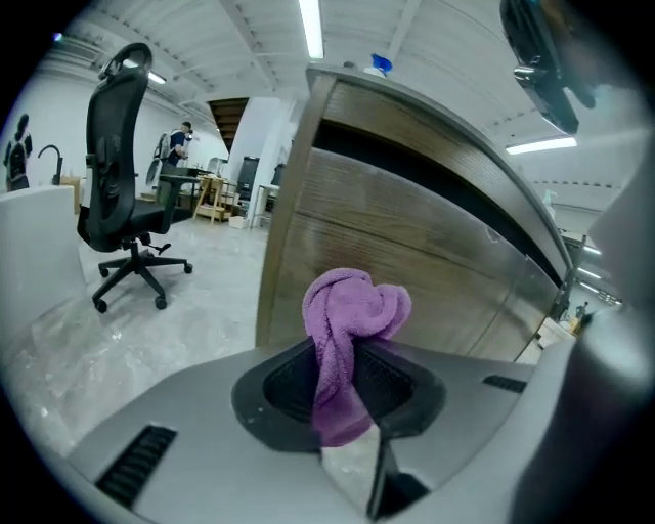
The spot at pixel (187, 250) or the purple terry cloth at (354, 312): which one is nearer the camera?
The purple terry cloth at (354, 312) is closer.
The brown wood-grain cabinet door at (409, 236) or the spot at pixel (397, 335): which one is nearer the camera?
The brown wood-grain cabinet door at (409, 236) is closer.
The spot at pixel (422, 307) or the spot at pixel (255, 155): which one is nearer the camera?
The spot at pixel (422, 307) is closer.
The spot at pixel (265, 147) or the spot at pixel (246, 255): which one is nearer the camera?
The spot at pixel (246, 255) is closer.
Camera-to-spot at pixel (321, 362) range? I need it in mm.
Approximately 86 mm.
distance from the purple terry cloth at (354, 312) to the brown wood-grain cabinet door at (409, 236)? I need it in mm.
Roughly 100 mm.
Measure how far the spot at pixel (187, 250) and the spot at pixel (397, 335) are from each other. I need it in mm.
That's roughly 1683 mm.
